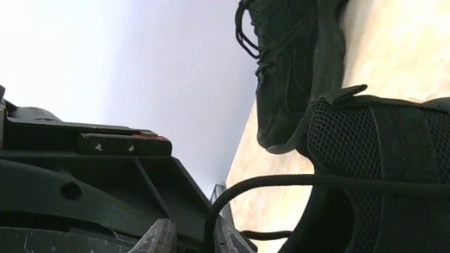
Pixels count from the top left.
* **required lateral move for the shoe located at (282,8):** Right
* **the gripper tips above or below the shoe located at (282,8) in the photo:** Below
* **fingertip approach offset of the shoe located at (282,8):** 309 mm
